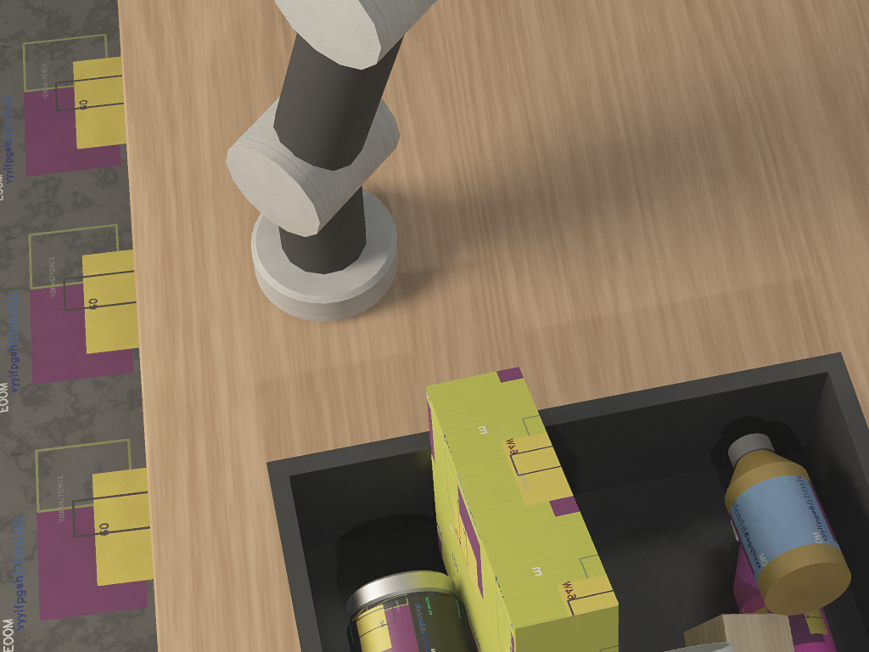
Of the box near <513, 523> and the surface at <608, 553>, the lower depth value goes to the box near <513, 523>.
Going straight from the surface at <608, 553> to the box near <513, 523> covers 0.2 meters.
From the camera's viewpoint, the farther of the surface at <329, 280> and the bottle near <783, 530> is the surface at <329, 280>.
